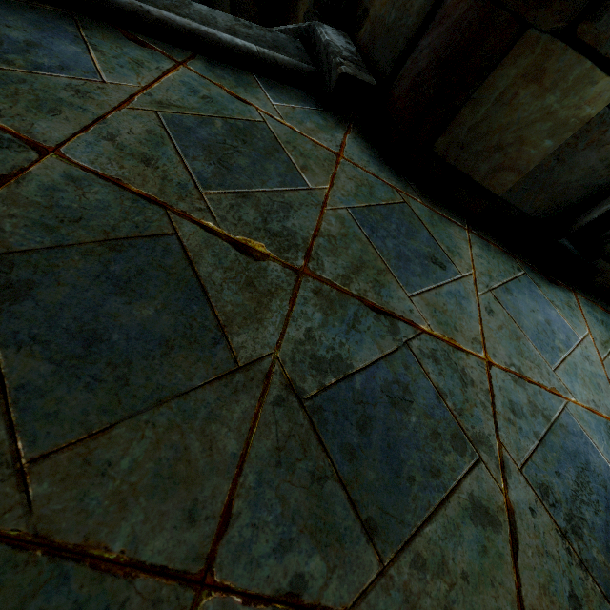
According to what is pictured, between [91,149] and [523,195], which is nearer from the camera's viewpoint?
[91,149]

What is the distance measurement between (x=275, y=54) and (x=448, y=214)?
1.47m

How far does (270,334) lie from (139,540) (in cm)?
60

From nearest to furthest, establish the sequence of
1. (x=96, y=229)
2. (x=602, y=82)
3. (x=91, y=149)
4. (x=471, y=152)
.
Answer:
(x=96, y=229)
(x=91, y=149)
(x=602, y=82)
(x=471, y=152)

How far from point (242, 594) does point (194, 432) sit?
1.19 ft

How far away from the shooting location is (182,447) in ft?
2.50

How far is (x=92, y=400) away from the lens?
0.74 meters

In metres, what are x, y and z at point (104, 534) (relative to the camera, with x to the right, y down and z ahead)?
(-0.42, 0.48, 0.63)

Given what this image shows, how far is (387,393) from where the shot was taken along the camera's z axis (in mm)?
1089

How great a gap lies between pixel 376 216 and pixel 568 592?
160 cm

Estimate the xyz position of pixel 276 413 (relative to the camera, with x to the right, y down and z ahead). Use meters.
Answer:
(-0.08, 0.32, 0.90)

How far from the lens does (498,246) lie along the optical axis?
2008 mm

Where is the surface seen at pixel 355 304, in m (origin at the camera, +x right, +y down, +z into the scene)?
(0.21, 0.00, 1.24)

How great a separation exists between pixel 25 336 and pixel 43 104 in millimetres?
918

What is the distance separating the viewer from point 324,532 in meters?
0.80

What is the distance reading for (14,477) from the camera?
62 centimetres

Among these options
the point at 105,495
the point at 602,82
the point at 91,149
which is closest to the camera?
the point at 105,495

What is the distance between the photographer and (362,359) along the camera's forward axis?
1117 mm

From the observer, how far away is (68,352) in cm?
76

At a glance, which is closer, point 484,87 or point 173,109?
point 173,109

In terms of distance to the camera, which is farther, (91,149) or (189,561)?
(91,149)

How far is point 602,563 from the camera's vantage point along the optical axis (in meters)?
1.10

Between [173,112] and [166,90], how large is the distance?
16 cm
